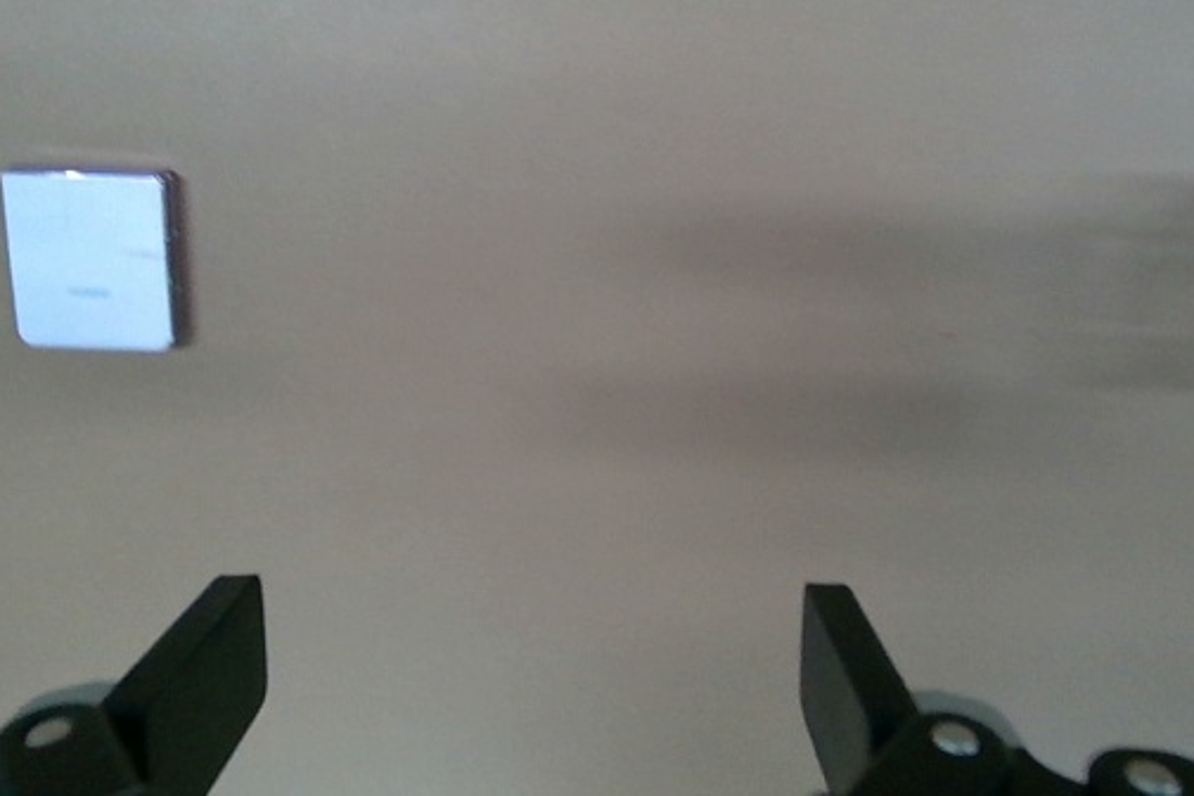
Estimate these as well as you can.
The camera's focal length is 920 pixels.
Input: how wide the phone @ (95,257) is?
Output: 8.6 centimeters
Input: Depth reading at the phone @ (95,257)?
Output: 43.4 centimeters
